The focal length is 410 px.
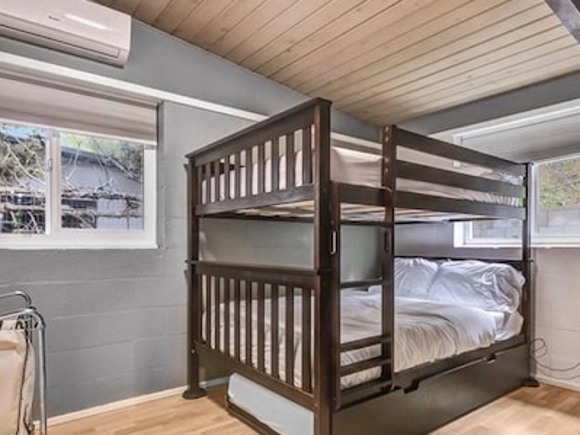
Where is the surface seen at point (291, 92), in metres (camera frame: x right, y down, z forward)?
(0.03, -1.07, 3.70)

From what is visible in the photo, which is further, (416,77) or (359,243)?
(359,243)

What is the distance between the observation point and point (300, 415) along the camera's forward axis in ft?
6.31

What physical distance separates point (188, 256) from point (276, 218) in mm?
739

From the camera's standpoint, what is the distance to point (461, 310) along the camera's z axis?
2528 mm

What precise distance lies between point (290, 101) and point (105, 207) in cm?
173

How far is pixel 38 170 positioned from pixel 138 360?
1.33 meters

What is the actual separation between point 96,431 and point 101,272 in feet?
3.01

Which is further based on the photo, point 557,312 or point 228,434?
point 557,312

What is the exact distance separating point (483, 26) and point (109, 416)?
327cm

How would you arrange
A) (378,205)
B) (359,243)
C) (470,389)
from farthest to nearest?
(359,243), (470,389), (378,205)

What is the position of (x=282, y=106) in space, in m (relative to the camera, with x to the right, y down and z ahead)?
(-0.04, -0.93, 3.63)

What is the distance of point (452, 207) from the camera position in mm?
2318

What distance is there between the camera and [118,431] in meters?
2.35

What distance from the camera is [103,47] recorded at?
2731mm

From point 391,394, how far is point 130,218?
2088mm

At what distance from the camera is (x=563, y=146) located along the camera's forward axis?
9.84 feet

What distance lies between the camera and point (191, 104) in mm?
3131

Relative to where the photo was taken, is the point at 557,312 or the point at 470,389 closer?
the point at 470,389

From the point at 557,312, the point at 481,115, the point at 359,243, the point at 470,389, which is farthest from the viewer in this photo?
the point at 359,243

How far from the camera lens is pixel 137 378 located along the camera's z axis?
109 inches

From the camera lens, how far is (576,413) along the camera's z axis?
7.49ft

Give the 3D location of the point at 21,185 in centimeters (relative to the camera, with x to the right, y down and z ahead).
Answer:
(-158, -18, 268)
